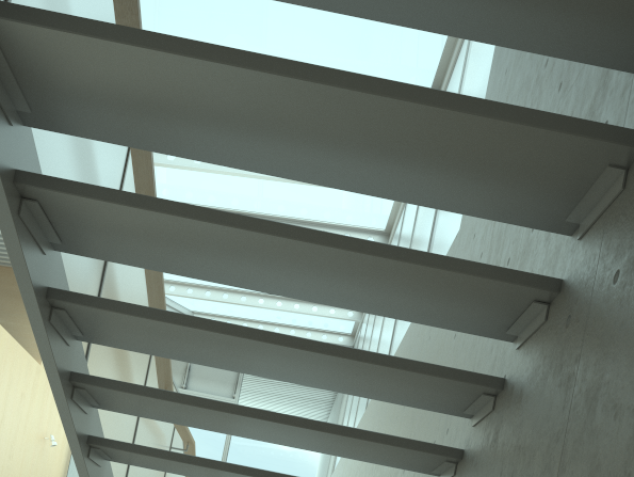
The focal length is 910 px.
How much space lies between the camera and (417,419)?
5.03 metres

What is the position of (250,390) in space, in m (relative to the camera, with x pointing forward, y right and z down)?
(16.89, -1.21, 2.64)

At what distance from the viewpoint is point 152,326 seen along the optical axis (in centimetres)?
308

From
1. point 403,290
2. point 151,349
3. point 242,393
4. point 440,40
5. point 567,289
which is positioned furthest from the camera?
point 242,393

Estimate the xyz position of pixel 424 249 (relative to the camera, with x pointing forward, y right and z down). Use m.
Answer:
(7.36, 0.82, 0.09)

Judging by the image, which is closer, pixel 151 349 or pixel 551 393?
pixel 551 393

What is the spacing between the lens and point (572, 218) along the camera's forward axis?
2.55 m

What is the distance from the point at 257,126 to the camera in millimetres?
2445

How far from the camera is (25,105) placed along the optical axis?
8.43 ft

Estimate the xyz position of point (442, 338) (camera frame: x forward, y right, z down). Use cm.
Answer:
(478, 65, 49)

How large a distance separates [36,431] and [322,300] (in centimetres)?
1208

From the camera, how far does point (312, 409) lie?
16815 mm

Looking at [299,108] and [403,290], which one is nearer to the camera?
[299,108]

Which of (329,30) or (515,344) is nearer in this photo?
(515,344)

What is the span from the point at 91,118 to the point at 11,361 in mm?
10685

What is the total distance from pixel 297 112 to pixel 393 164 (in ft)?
0.96

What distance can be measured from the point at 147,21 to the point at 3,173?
6476 millimetres

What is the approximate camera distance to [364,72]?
914cm

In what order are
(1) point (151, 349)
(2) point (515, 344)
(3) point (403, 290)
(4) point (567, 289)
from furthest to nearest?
1. (1) point (151, 349)
2. (2) point (515, 344)
3. (3) point (403, 290)
4. (4) point (567, 289)

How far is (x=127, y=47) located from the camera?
88.3 inches

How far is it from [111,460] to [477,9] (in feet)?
9.23

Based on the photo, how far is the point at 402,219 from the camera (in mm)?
11004

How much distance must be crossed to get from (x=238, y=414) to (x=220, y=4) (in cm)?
563
